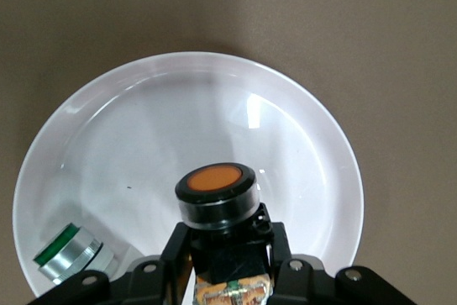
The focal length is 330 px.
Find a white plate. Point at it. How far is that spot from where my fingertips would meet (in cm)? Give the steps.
Where the fingertips would meet: at (230, 239), depth ≈ 16.4 cm
White plate: at (166, 115), depth ≈ 17.4 cm
Ahead = object depth - fingertip depth = 17.4 - 16.4 = 1.0 cm
Right of the fingertips ≈ -3.4 cm
Down from the fingertips ≈ -6.2 cm
Total distance = √(ahead² + right² + down²) = √(1.0² + (-3.4)² + (-6.2)²) = 7.1 cm
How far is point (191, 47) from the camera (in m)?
0.173
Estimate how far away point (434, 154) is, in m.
0.204
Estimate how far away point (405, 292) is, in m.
0.222
